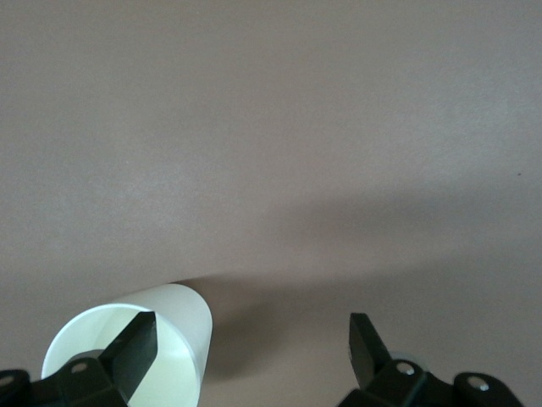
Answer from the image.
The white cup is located 0.092 metres from the end effector's fingertips.
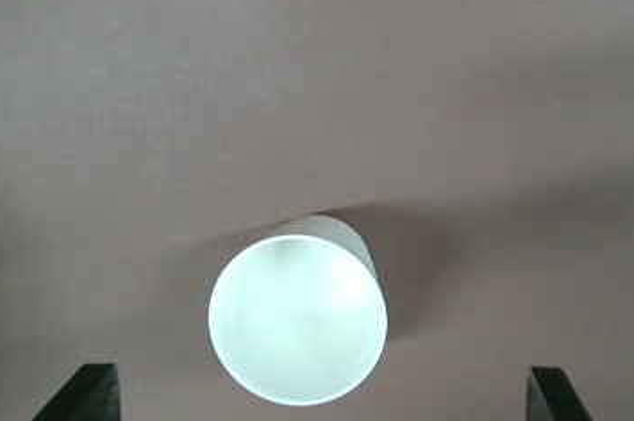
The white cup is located 0.219 metres from the end effector's fingertips.
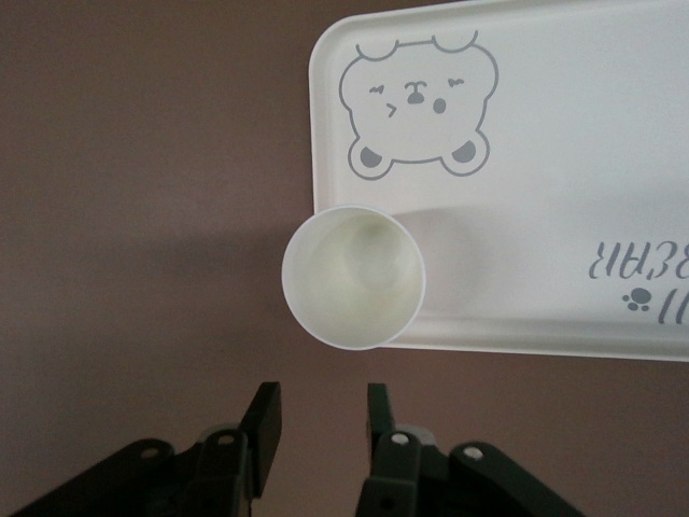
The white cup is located 0.150 metres from the end effector's fingertips.
